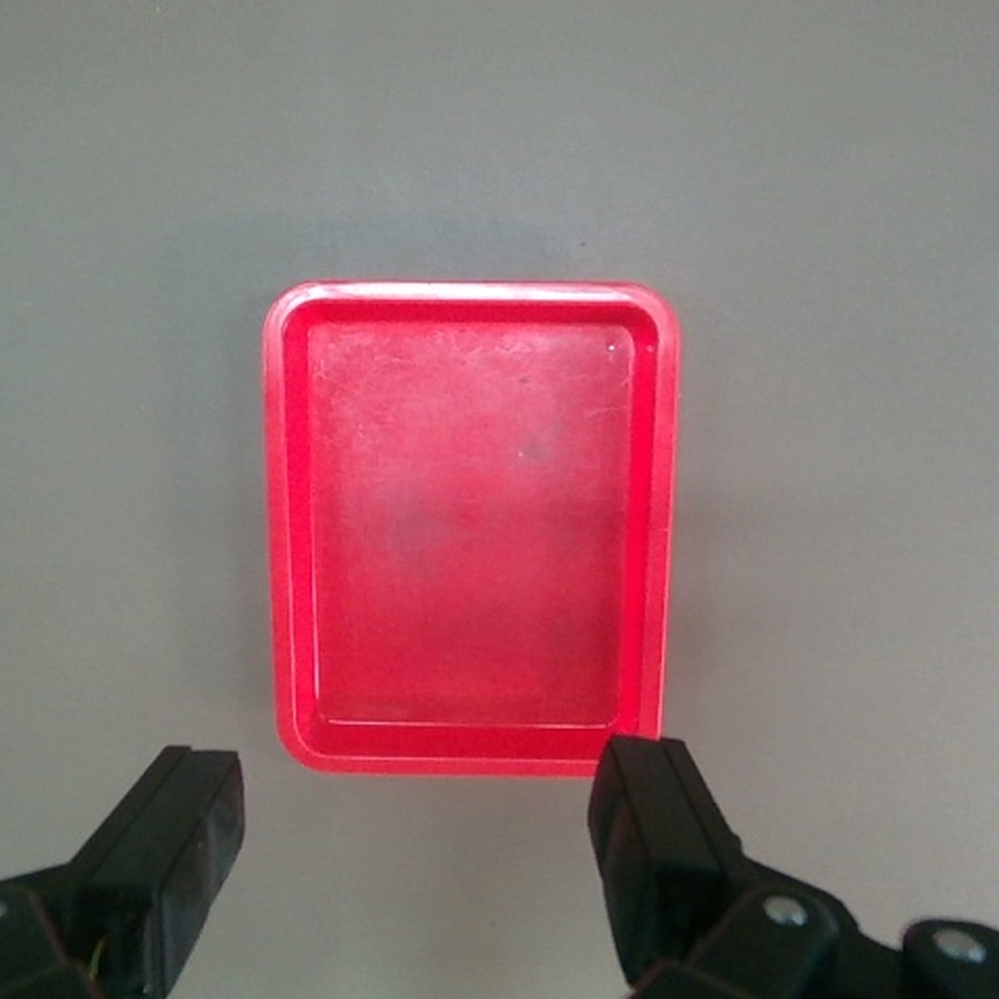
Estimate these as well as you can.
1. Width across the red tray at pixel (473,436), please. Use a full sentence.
The width of the red tray at pixel (473,436) is 26.2cm.
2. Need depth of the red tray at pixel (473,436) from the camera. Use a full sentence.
The depth of the red tray at pixel (473,436) is 54.6cm.
